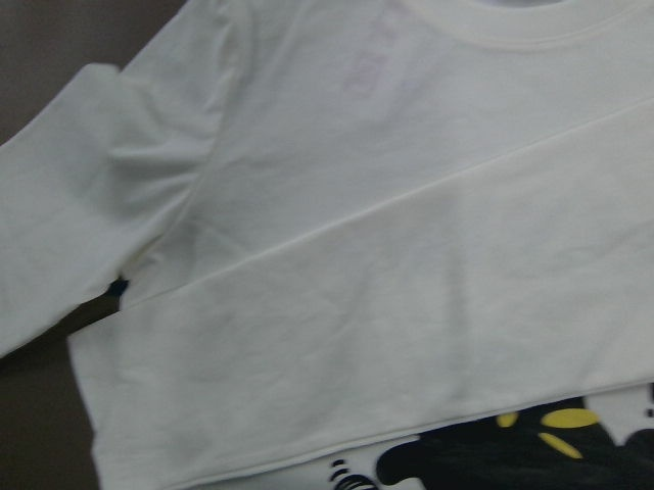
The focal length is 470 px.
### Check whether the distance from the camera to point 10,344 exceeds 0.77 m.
Nope.

